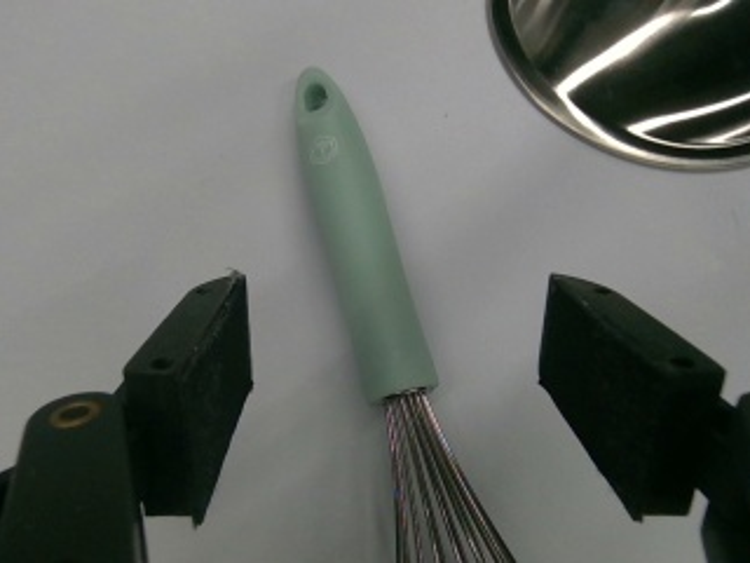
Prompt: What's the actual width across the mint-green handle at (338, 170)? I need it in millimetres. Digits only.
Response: 22

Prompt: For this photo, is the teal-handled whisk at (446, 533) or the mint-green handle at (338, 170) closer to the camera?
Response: teal-handled whisk

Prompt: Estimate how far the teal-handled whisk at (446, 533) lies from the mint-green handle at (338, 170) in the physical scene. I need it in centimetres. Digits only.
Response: 11.1

